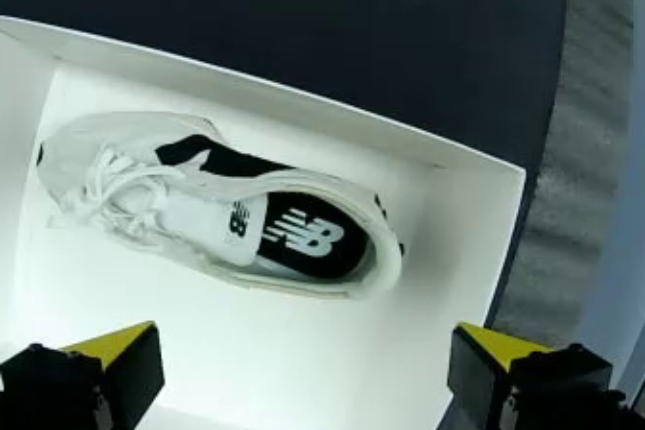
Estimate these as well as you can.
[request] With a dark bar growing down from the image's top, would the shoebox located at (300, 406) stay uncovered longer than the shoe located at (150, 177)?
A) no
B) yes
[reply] B
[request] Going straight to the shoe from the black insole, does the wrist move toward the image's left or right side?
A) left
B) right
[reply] A
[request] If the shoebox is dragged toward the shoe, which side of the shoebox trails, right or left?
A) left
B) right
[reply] B
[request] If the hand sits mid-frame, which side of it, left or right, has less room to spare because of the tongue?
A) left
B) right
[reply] A
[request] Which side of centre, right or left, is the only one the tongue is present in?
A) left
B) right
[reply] A
